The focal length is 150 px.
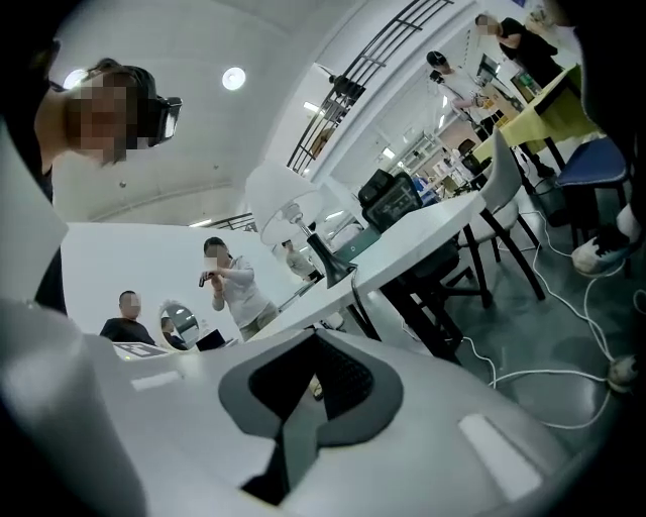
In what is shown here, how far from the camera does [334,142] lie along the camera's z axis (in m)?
2.736

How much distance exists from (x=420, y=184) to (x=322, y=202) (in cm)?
317.7

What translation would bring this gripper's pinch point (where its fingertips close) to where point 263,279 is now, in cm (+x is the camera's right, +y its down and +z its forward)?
(-85.4, 30.6, 211.7)

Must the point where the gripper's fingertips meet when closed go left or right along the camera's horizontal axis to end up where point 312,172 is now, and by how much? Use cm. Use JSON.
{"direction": "left", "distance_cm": 18.9}

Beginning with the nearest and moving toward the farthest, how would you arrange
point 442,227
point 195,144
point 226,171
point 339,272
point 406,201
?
point 442,227, point 339,272, point 406,201, point 195,144, point 226,171

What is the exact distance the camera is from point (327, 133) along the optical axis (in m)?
3.064

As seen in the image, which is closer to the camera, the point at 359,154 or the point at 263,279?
the point at 263,279

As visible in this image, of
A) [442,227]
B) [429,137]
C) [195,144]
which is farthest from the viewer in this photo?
[195,144]

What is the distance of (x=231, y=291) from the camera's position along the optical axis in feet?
3.342

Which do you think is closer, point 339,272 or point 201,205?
point 339,272

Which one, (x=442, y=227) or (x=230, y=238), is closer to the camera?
(x=442, y=227)

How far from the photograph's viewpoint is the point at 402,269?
6.18 inches

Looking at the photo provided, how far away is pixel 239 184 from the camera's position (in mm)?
5070

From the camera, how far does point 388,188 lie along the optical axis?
1.114 metres

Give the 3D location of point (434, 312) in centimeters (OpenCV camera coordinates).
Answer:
(55.2, 27.7, 61.7)

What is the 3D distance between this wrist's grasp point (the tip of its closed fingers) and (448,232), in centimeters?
15.9

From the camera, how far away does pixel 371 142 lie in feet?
9.947

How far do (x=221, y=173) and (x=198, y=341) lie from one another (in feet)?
16.988

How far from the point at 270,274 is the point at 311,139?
3441 millimetres

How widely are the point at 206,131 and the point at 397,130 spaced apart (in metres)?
4.971

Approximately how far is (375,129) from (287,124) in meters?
2.902

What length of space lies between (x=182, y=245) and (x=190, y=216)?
4463 mm

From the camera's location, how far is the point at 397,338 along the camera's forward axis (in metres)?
1.043

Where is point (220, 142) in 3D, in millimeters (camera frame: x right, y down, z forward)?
(-2903, -3269, 3355)

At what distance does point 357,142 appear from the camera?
2.715 metres

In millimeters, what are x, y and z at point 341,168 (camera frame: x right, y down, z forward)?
(488, -2042, 3268)

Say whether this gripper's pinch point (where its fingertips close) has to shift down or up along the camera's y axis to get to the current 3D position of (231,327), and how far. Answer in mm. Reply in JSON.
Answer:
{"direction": "down", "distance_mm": 820}
